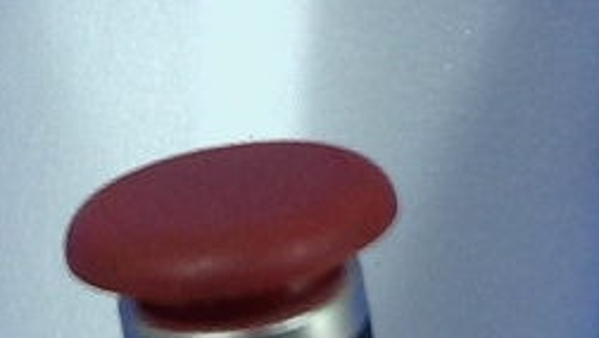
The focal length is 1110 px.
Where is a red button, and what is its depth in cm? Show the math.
Position in the image: (222, 236)
Opposite edges: (70, 263), (396, 208)
Span in pixels = √((396 − 70)² + (263 − 208)²) = 331 px
Physical span ≈ 4.1 cm
Distance from the camera = focal length × physical span / span in pixels = 1110 × 4.1 / 331 = 13.7 cm
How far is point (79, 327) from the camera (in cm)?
26.9
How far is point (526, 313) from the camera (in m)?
0.269
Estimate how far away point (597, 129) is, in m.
0.263
